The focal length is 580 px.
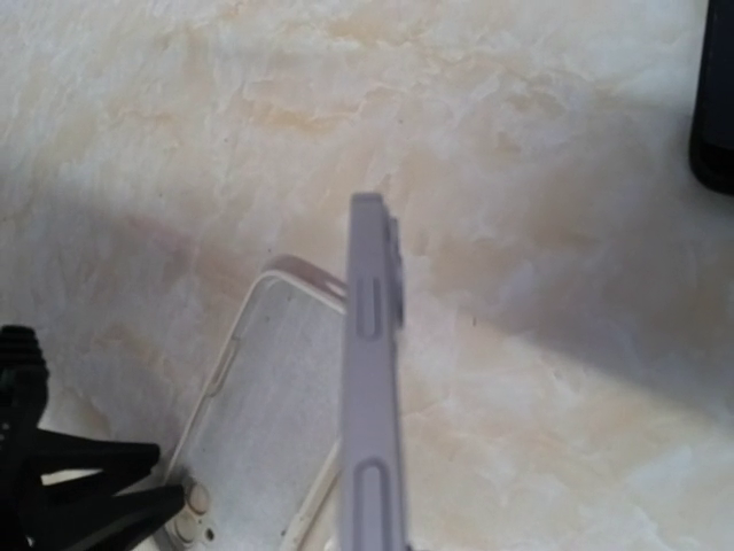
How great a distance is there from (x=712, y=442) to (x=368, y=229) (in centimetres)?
13.9

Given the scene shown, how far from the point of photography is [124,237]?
328 millimetres

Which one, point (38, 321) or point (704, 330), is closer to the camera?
point (704, 330)

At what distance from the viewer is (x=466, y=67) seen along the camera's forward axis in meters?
0.238

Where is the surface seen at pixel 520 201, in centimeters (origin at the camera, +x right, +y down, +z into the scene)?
(6.0, -2.8, 21.7)

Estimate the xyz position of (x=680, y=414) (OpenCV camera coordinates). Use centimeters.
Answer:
(10.6, 4.6, 17.6)

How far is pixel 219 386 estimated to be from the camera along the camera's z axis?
273mm

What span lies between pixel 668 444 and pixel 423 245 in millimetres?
117

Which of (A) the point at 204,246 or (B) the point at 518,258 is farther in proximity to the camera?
(A) the point at 204,246

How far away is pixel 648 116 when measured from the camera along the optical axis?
0.198 metres

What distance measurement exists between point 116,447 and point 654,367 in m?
0.233

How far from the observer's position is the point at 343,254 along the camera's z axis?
0.252m

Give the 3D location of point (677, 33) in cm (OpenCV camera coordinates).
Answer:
(12.0, -9.2, 19.6)

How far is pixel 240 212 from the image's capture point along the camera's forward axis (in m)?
0.286

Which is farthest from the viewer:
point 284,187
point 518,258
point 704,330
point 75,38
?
point 75,38

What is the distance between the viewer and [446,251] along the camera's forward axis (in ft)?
0.749

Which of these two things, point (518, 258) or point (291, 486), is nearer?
point (518, 258)

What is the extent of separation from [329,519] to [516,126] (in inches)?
6.94

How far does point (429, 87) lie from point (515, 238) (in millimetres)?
79

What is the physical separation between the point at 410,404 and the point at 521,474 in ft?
0.165

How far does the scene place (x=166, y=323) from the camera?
0.977 feet

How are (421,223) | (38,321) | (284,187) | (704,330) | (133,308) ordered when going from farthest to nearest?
1. (38,321)
2. (133,308)
3. (284,187)
4. (421,223)
5. (704,330)

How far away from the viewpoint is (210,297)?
285 mm
